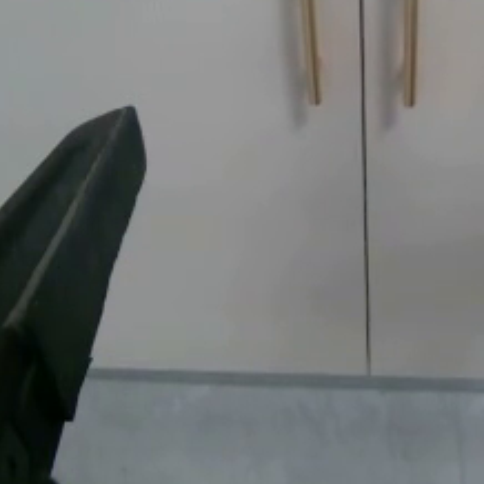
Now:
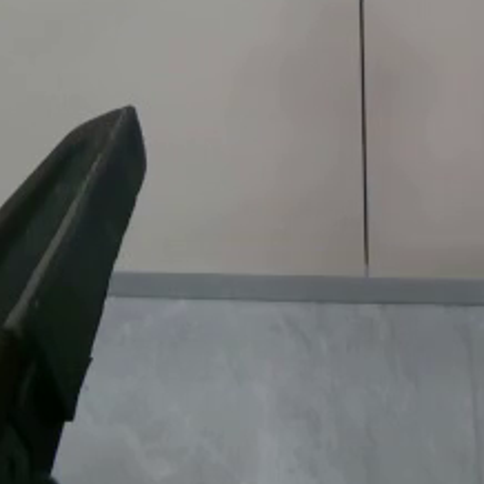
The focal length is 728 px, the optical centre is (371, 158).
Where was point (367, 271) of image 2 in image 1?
[369, 369]
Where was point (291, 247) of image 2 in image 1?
[304, 351]
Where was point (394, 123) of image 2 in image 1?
[391, 261]
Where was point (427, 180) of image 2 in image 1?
[420, 303]
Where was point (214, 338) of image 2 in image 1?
[235, 421]
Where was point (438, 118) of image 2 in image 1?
[429, 258]
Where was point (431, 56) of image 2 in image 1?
[423, 215]
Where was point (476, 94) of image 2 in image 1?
[461, 241]
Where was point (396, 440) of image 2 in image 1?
out of view
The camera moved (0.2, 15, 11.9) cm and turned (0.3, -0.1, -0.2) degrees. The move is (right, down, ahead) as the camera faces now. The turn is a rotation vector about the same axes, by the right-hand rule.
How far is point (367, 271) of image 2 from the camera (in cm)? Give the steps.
Same point in image 1: (369, 369)
Lens distortion: small
Corrected for the turn = (369, 369) rotated by (-0.3, 0.1, 0.2) degrees = (370, 373)
Shift in y = 373 - 271 = 102 px
Pixels from centre = 373 - 158 = 215 px
Depth = (focal length * move down - pixels from centre * move ahead) / shift = (728 * 15 - 215 * 11.9) / 102 = (10920 - 2558.5) / 102 = 8361.5 / 102 = 82.0 cm
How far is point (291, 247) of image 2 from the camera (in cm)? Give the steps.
Same point in image 1: (304, 351)
Lens distortion: small
Corrected for the turn = (304, 351) rotated by (-0.3, 0.1, 0.2) degrees = (305, 355)
Shift in y = 355 - 247 = 108 px
Pixels from centre = 355 - 158 = 197 px
Depth = (focal length * move down - pixels from centre * move ahead) / shift = (728 * 15 - 197 * 11.9) / 108 = (10920 - 2344.3) / 108 = 8575.7 / 108 = 79.4 cm
